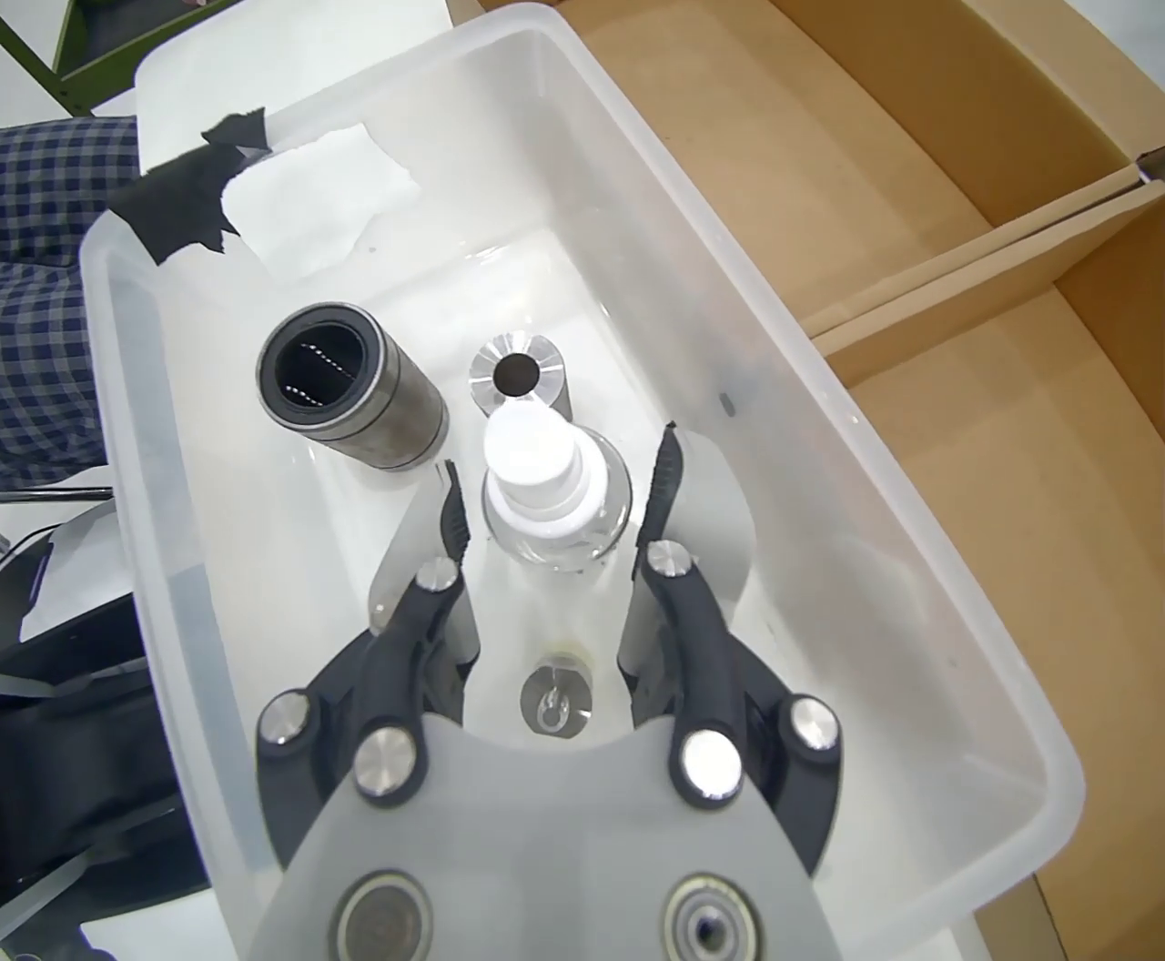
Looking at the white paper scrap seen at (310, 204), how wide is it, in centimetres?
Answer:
4.5
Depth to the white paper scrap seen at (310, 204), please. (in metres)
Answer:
0.175
